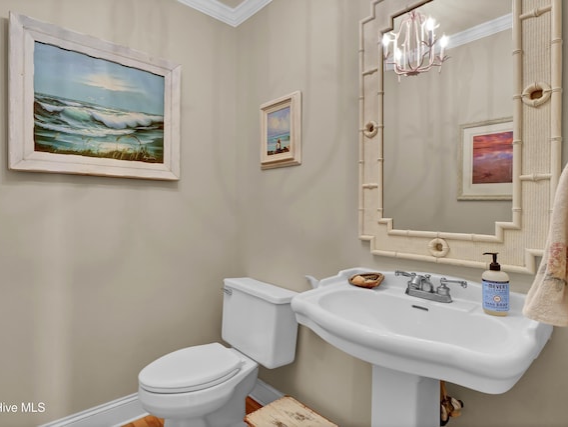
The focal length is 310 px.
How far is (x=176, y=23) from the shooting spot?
74.3 inches

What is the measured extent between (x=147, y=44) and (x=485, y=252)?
199 centimetres

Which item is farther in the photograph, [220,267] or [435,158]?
[220,267]

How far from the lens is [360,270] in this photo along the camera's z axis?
1.42 meters

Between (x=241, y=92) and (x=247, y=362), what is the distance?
1.70m

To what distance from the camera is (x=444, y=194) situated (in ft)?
3.99

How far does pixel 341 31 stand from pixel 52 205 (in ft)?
5.45

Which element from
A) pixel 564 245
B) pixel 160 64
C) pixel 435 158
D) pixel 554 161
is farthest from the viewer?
pixel 160 64

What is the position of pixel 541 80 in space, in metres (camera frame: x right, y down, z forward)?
(0.79, -0.41, 0.98)

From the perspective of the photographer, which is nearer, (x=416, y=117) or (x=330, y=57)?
(x=416, y=117)

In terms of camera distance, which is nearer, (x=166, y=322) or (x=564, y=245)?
(x=564, y=245)

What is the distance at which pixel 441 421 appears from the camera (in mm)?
1107

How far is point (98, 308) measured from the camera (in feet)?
5.34

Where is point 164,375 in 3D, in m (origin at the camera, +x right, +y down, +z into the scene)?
(-0.54, 0.73, 1.39)

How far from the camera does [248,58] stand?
6.85 feet

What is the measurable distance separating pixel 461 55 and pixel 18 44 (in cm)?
189

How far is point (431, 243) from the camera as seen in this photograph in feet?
4.03

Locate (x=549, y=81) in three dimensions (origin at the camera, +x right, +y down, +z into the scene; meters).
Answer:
(0.80, -0.40, 0.97)

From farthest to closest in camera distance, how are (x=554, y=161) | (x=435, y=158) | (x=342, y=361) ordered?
(x=342, y=361), (x=435, y=158), (x=554, y=161)

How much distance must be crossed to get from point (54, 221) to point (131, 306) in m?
0.61

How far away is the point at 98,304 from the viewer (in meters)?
1.63

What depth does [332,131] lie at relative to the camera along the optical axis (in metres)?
1.58

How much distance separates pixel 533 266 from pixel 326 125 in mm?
1028
